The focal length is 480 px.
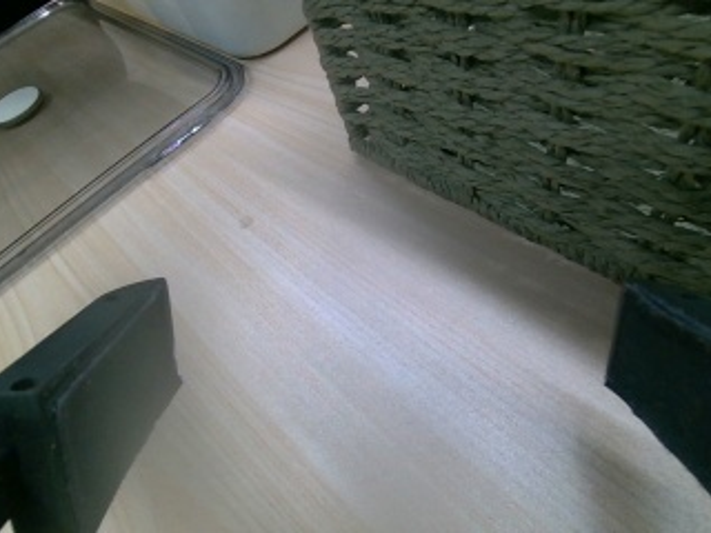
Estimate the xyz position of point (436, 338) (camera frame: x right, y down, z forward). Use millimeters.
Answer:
(24, 21, 142)

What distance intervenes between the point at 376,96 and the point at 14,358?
16.9cm

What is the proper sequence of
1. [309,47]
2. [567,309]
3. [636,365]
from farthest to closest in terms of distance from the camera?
[309,47], [567,309], [636,365]

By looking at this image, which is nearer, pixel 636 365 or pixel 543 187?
pixel 636 365

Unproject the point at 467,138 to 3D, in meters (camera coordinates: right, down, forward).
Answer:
(0.033, -0.037, 0.141)

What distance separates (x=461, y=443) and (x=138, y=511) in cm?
9.3

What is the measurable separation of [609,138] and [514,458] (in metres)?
0.08

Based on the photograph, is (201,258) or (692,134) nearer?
(692,134)

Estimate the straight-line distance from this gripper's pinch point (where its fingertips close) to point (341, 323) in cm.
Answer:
4.4

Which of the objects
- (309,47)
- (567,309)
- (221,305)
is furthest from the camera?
(309,47)

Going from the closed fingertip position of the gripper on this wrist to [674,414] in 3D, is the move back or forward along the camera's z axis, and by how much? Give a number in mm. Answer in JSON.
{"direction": "back", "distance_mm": 34}

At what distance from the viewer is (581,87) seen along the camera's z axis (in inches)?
4.05

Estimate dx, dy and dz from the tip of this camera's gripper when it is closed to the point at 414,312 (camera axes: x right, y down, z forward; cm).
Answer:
(1.1, 0.6, 3.7)

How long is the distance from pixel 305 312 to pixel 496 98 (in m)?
0.09

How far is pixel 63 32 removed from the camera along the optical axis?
0.37 meters

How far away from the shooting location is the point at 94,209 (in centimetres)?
22.6

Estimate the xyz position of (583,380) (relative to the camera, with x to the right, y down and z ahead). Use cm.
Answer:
(5.9, 2.9, 12.4)

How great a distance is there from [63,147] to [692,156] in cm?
29.0

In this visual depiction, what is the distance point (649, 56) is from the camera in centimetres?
8.8

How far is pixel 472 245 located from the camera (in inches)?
6.20

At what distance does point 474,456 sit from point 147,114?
24.0cm

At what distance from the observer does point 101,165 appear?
9.63 inches

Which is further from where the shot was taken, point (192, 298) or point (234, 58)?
point (234, 58)

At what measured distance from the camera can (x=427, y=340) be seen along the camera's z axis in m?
0.14

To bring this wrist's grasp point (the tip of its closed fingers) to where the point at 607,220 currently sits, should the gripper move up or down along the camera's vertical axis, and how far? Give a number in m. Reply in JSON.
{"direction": "up", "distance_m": 0.020}

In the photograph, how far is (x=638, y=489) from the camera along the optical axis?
10.8 cm

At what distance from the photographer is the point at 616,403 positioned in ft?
0.39
